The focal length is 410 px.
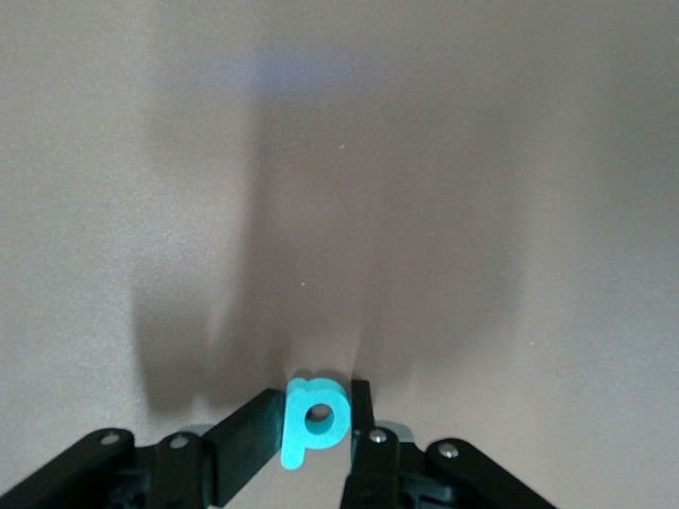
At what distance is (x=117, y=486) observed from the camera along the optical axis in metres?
0.097

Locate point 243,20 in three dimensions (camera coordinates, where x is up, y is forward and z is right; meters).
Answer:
(0.076, 0.131, -0.032)

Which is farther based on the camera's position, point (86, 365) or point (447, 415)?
point (447, 415)

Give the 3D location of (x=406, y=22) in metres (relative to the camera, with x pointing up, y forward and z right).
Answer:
(0.080, 0.140, 0.022)

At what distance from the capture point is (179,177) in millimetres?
134

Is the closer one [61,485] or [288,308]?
[61,485]

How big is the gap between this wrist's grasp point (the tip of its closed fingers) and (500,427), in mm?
78

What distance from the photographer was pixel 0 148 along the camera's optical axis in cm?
12.4

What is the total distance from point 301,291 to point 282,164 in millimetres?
45

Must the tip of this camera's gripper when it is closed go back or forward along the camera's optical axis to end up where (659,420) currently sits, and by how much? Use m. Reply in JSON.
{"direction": "forward", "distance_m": 0.022}

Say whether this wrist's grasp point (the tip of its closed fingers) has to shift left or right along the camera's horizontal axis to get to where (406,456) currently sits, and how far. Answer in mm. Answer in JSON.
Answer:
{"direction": "right", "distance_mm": 29}

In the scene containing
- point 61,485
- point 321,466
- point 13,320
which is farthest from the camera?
point 321,466

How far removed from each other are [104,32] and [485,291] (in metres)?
0.157

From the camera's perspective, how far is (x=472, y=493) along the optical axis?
94mm

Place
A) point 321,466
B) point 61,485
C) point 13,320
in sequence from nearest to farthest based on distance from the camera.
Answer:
point 61,485 < point 13,320 < point 321,466

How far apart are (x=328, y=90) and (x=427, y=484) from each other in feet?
0.402

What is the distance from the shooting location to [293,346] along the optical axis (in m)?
0.150

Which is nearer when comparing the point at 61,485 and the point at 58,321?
the point at 61,485

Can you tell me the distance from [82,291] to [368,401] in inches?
4.03

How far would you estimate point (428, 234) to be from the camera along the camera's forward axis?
153 millimetres

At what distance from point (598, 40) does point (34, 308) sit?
221mm

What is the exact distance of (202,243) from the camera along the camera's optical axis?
0.455 feet

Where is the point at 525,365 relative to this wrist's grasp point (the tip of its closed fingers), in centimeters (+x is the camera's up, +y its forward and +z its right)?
(1.5, 0.5, 8.7)

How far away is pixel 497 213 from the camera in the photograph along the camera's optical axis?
0.513 feet

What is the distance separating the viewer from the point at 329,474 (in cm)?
16.0

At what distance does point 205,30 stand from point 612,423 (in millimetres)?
226

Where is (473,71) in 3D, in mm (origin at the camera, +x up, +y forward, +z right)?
(66, 146, 47)
